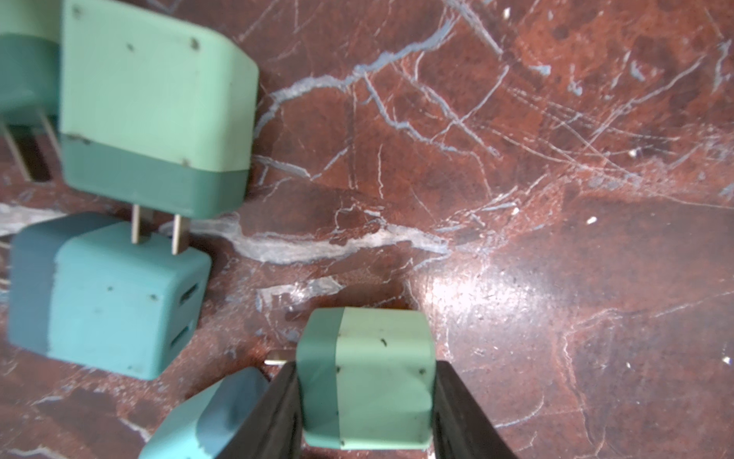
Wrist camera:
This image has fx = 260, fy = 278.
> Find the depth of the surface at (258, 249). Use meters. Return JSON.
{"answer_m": 0.102}
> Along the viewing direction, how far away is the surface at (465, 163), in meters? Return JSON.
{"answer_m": 0.095}
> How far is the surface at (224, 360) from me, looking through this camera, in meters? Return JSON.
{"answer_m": 0.116}
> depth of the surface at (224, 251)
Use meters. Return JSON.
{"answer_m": 0.103}
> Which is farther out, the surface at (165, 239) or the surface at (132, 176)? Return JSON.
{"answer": "surface at (165, 239)"}
